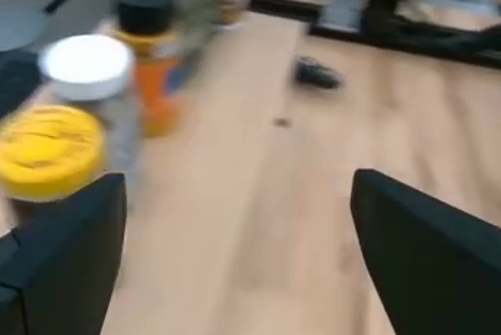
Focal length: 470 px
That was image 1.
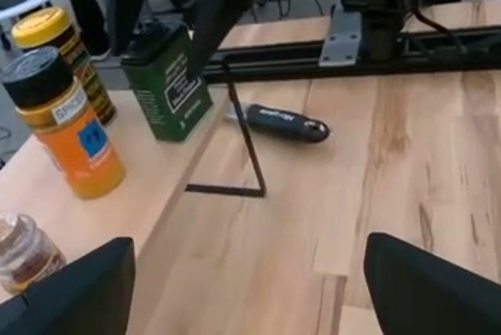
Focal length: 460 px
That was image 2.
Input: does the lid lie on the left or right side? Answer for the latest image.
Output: left
